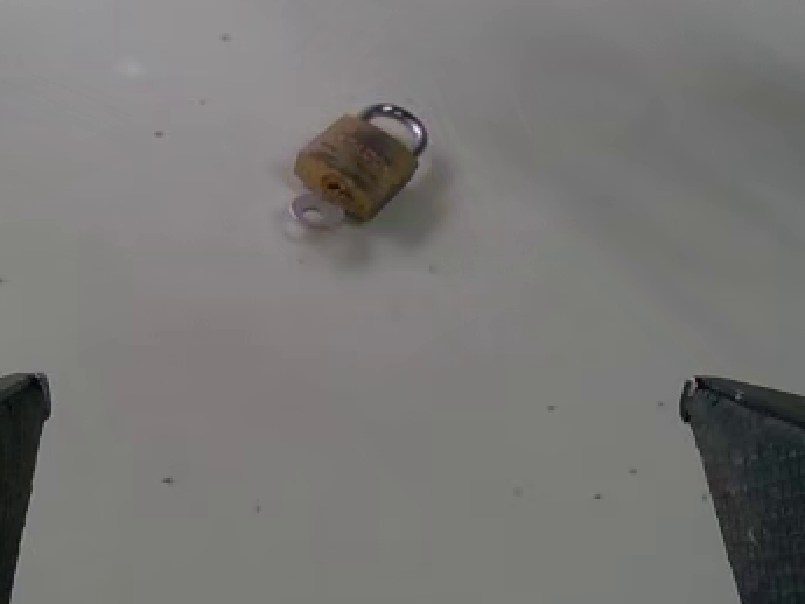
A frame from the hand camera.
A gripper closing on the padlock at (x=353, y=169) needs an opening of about 2.4 cm.
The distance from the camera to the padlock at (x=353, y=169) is 22.5 cm.
